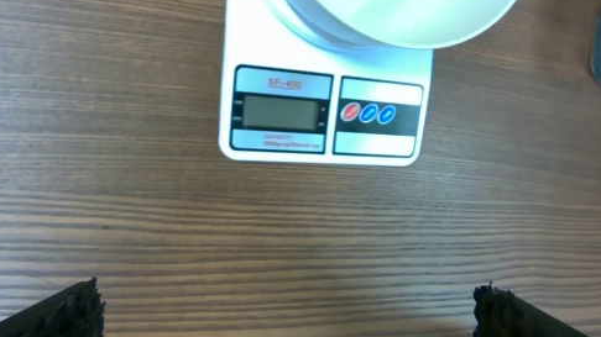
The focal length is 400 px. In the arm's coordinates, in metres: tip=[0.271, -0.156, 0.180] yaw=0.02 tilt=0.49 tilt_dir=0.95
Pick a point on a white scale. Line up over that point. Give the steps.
White scale: at (325, 101)
Spot straight below the gripper: (211, 195)
Gap right in the image ≈ 0.075 m
Gap up in the image ≈ 0.066 m
Image right, in the arm's axes = (cos(yaw), sin(yaw)) = (cos(0.02), sin(0.02)) = (1.000, 0.020)
Image up, in the arm's axes = (-sin(yaw), cos(yaw)) = (-0.020, 1.000)
Move = gap right × image right + gap up × image up = 0.075 × (1.000, 0.020) + 0.066 × (-0.020, 1.000) = (0.074, 0.068) m
Target = tip + move = (0.271, -0.156) + (0.074, 0.068) = (0.345, -0.088) m
Distance to move = √(0.074² + 0.068²) = 0.100 m
Lined up already (within 0.02 m)? 0.100 ≥ 0.02, so no
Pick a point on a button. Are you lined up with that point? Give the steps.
Button: at (369, 111)
Spot straight below the gripper: (211, 195)
Gap right in the image ≈ 0.109 m
Gap up in the image ≈ 0.060 m
Image right, in the arm's axes = (cos(yaw), sin(yaw)) = (cos(0.02), sin(0.02)) = (1.000, 0.020)
Image up, in the arm's axes = (-sin(yaw), cos(yaw)) = (-0.020, 1.000)
Move = gap right × image right + gap up × image up = 0.109 × (1.000, 0.020) + 0.060 × (-0.020, 1.000) = (0.108, 0.062) m
Target = tip + move = (0.271, -0.156) + (0.108, 0.062) = (0.379, -0.094) m
Distance to move = √(0.108² + 0.062²) = 0.125 m
Lined up (within 0.02 m)? 0.125 ≥ 0.02, so no
